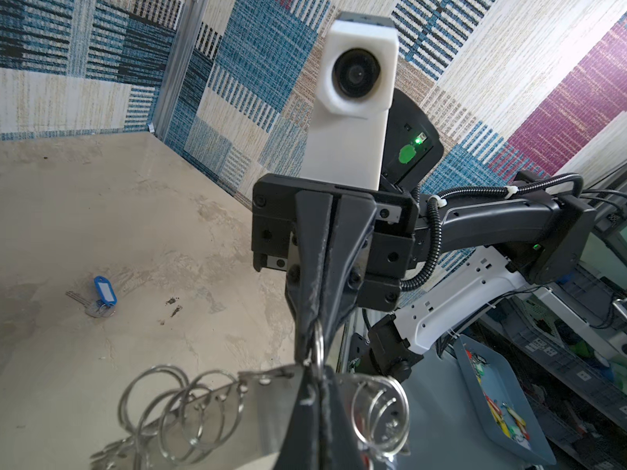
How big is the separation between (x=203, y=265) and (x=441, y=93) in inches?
24.35

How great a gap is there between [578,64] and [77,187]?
98.4 centimetres

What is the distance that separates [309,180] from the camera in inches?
6.40

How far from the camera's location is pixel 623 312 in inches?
20.71

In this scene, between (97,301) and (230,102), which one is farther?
(230,102)

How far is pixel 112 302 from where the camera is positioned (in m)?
0.375

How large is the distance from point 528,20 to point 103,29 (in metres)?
0.841

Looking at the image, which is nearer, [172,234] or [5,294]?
[5,294]

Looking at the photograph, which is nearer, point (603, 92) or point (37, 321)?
point (37, 321)

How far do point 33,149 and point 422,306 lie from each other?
0.737 metres

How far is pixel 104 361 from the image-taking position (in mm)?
329

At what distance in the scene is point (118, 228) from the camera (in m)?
0.470

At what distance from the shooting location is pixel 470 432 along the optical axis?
60.6 cm

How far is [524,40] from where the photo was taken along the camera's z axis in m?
0.511

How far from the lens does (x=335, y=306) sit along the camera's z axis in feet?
0.325

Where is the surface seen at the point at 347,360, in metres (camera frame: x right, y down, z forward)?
(0.071, 0.243, 0.556)

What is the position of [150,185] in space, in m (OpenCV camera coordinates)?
(-0.364, -0.104, 0.592)
